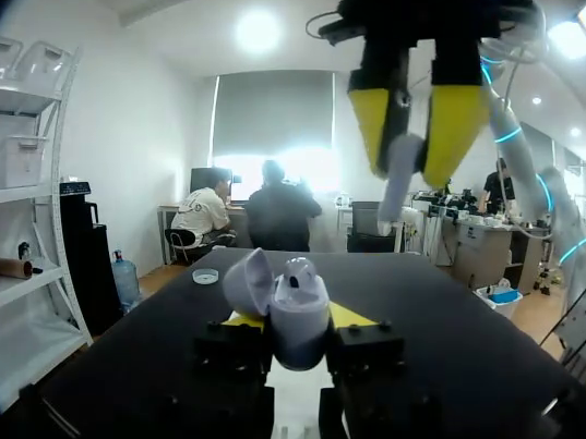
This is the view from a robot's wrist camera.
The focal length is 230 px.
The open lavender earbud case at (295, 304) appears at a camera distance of 9 cm.
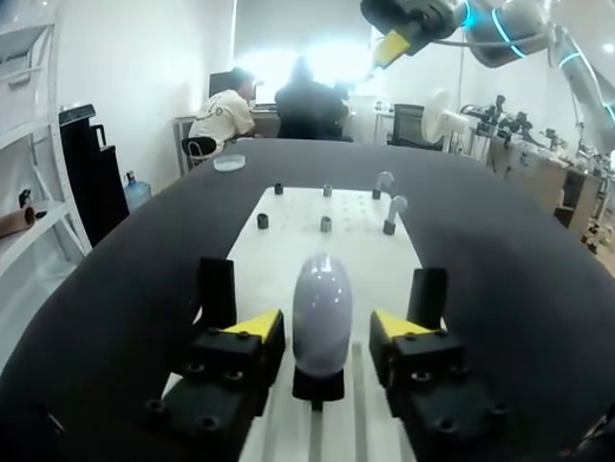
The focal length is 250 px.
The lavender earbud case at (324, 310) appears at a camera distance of 8 cm.
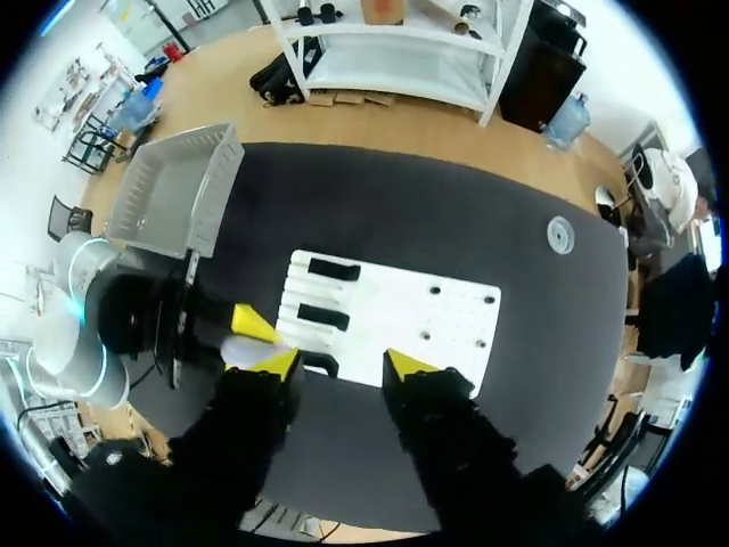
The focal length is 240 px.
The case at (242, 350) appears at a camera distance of 15 cm.
